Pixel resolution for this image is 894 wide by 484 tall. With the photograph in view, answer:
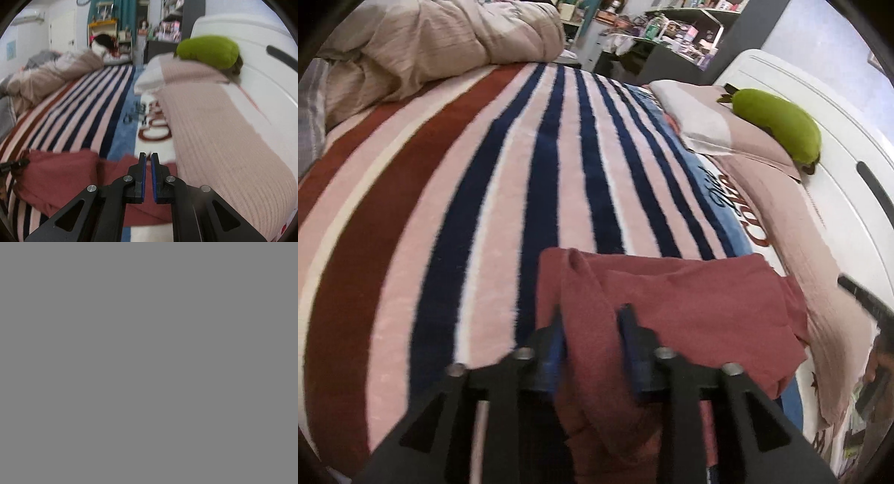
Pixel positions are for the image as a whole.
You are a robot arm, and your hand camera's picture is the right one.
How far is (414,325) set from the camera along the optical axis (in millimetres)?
107

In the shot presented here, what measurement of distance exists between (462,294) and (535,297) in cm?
5.2

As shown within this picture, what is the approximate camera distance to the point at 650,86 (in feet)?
2.697

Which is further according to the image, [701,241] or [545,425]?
[701,241]

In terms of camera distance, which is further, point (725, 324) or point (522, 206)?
point (522, 206)

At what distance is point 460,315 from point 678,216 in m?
0.278

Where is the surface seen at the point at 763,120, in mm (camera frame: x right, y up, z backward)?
(537, 413, -486)

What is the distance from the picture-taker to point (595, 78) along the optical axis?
2.254 ft

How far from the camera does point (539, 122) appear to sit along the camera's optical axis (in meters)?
0.317

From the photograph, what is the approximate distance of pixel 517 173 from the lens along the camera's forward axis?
226 mm

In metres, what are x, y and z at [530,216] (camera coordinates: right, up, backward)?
(-0.057, 0.031, -0.199)

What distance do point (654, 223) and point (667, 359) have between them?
0.207m

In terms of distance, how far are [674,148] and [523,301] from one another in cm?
47.2

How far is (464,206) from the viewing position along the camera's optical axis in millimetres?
177

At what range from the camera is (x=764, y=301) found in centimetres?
17.9

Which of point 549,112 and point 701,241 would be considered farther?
point 549,112

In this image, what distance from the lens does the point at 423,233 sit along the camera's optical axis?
145 mm
